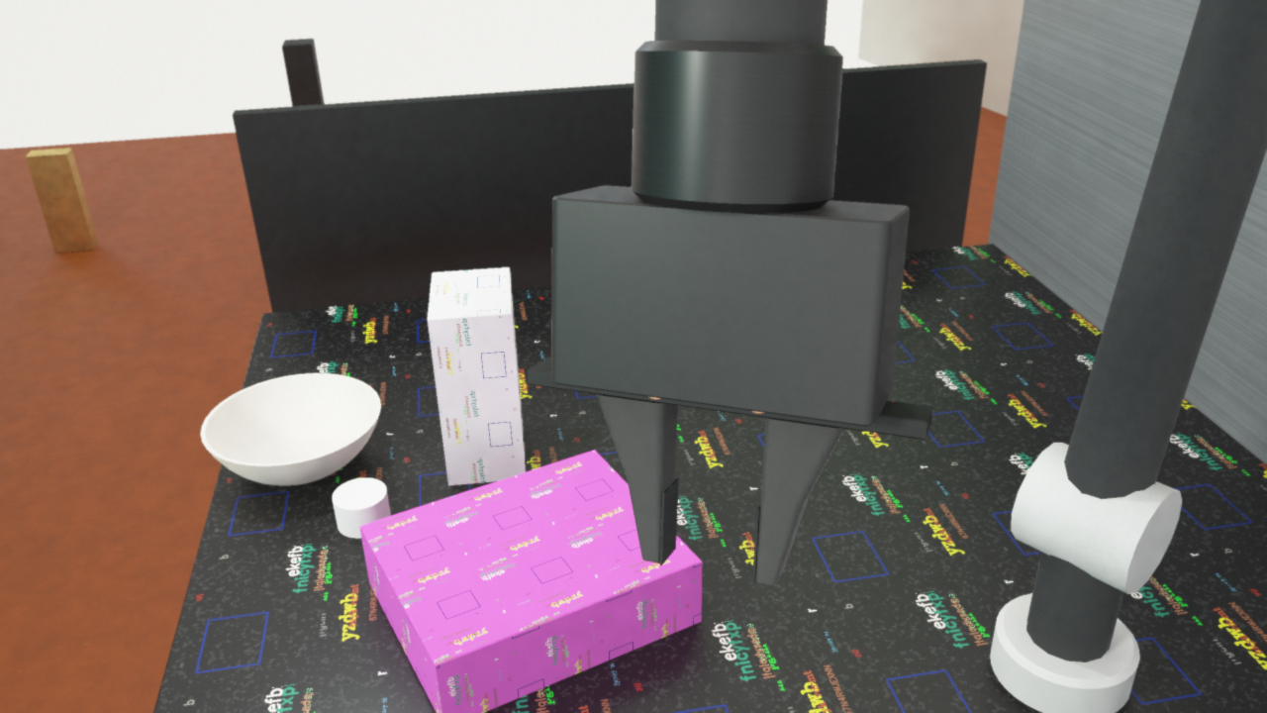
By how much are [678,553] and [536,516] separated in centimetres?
11.2

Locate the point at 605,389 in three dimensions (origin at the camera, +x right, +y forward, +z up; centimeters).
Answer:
(-0.9, 34.4, -1.1)

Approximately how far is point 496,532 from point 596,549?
0.247 ft

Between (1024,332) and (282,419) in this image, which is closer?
(282,419)

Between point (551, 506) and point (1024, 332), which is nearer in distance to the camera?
point (551, 506)

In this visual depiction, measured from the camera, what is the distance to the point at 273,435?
973 millimetres

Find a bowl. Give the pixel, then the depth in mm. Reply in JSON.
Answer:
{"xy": [292, 428], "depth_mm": 982}

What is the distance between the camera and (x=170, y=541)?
2.374m

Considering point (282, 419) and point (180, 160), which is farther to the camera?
point (180, 160)

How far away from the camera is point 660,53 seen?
12.07 inches

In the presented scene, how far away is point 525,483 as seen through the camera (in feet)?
2.683

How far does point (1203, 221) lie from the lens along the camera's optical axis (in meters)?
0.558

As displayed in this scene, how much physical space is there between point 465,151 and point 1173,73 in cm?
75.9

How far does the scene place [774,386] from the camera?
1.059 ft

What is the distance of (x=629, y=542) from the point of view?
29.67 inches

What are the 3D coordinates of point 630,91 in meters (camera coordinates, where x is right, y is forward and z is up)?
(-0.004, 1.285, 0.318)

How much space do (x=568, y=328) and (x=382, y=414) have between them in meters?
0.711

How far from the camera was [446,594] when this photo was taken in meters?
0.709
